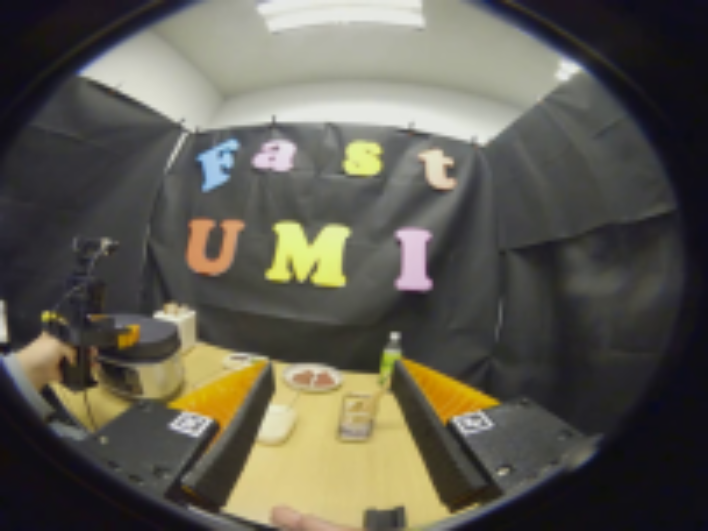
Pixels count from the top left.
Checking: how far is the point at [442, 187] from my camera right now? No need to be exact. 1102 millimeters
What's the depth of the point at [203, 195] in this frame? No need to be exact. 1044 millimeters
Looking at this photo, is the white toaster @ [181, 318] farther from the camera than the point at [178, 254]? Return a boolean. False
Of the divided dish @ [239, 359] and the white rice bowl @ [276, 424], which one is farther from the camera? The divided dish
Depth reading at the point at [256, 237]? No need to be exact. 1030 millimeters
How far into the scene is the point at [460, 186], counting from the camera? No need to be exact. 1084 millimeters
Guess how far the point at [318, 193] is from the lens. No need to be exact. 1101 millimeters
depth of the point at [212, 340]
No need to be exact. 911 millimeters
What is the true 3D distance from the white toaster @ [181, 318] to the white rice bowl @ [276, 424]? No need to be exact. 587 millimeters
